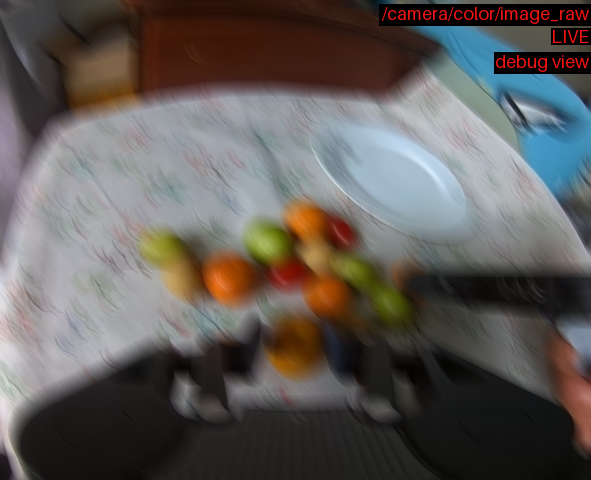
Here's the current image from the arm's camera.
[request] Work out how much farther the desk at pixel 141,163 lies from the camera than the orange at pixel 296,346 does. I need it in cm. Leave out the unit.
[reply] 10.8
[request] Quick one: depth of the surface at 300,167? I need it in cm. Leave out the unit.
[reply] 29.4
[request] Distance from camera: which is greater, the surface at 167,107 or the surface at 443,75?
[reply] surface at 443,75
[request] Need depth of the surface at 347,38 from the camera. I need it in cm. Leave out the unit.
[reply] 33.9
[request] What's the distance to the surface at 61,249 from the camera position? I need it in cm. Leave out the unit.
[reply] 17.1
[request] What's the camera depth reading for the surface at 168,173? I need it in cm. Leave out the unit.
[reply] 24.8
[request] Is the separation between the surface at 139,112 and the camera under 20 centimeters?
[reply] No
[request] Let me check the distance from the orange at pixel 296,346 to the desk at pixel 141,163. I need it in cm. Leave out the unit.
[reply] 22.8
